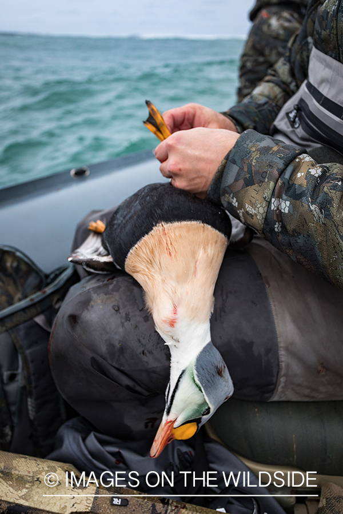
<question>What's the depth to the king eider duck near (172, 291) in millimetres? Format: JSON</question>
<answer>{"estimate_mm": 586}</answer>
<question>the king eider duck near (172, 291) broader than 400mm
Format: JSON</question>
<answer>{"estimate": false}</answer>
